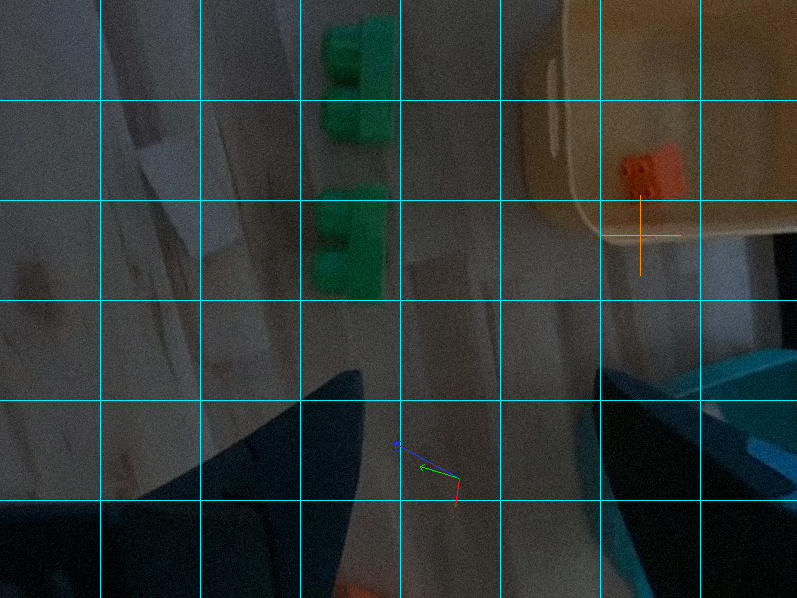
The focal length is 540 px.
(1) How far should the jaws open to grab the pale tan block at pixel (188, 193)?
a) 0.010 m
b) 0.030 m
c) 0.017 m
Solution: b) 0.030 m
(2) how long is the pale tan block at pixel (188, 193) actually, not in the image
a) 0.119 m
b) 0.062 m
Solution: b) 0.062 m
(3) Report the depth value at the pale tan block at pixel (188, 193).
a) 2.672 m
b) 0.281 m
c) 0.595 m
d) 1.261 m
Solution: b) 0.281 m
